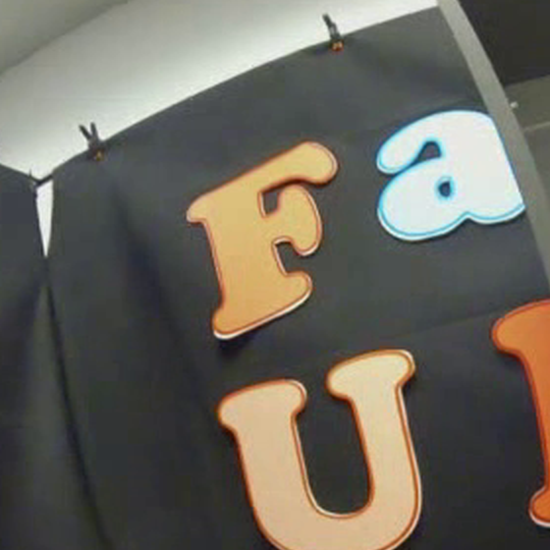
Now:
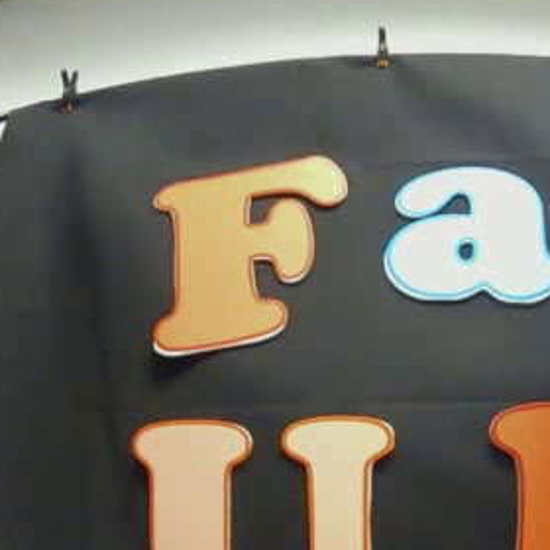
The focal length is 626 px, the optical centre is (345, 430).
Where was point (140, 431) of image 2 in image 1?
[221, 404]
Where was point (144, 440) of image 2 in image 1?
[225, 411]
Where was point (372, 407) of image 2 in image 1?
[393, 340]
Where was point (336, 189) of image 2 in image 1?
[326, 167]
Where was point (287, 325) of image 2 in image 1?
[313, 289]
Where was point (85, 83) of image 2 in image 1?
[104, 131]
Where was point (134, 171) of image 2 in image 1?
[166, 194]
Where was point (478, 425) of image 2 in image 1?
[483, 335]
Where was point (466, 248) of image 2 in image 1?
[444, 186]
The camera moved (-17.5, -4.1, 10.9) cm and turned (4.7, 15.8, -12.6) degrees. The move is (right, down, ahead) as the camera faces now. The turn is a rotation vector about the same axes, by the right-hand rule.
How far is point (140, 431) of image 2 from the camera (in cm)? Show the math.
In image 1: (221, 404)
Lens distortion: too large to triangulate
Depth by eye ≈ 75.4 cm
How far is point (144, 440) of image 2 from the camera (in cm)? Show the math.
In image 1: (225, 411)
Lens distortion: too large to triangulate
Depth by eye ≈ 74.7 cm
